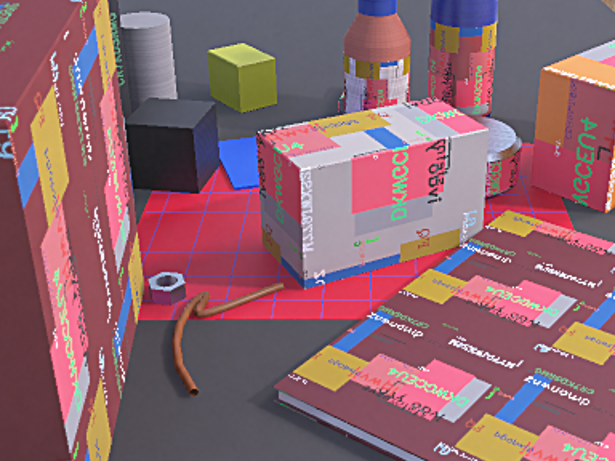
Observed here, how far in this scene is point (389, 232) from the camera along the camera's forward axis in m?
0.590

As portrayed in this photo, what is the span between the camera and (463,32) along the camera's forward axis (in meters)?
0.736

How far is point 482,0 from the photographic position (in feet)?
2.391

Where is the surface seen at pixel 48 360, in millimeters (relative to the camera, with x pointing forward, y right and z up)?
(362, -93, -47)

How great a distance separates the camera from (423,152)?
57.5cm

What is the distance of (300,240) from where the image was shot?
1.862 ft

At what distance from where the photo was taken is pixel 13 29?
406 millimetres

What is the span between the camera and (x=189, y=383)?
1.632 feet

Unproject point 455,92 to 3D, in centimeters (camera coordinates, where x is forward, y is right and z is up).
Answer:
(76.0, 11.7, 10.9)

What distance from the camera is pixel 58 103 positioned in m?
0.390

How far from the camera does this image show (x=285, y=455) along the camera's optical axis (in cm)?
45.4

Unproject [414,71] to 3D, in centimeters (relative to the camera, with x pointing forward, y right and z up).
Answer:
(91.9, 10.1, 15.1)
